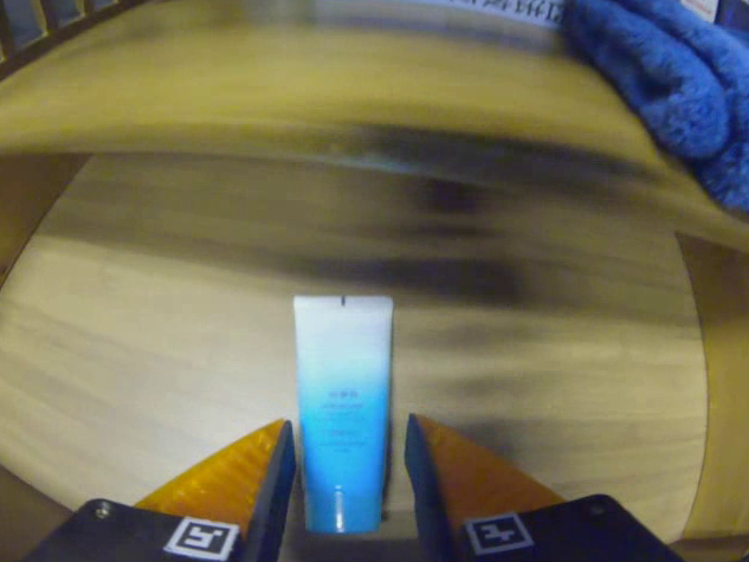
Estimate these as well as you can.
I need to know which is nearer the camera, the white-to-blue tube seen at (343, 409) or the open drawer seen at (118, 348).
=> the white-to-blue tube
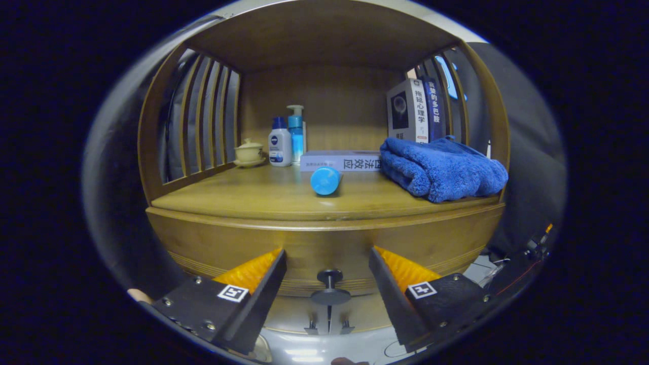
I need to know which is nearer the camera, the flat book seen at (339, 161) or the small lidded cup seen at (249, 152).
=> the flat book
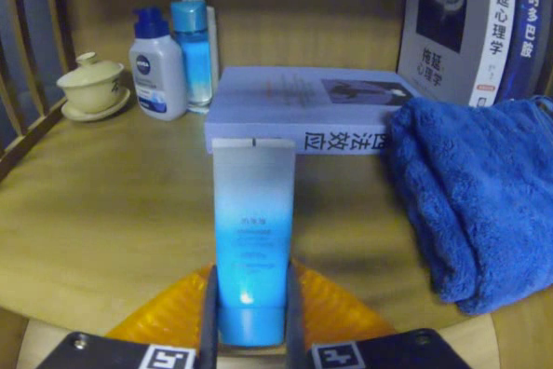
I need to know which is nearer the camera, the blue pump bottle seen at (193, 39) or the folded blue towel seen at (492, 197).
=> the folded blue towel
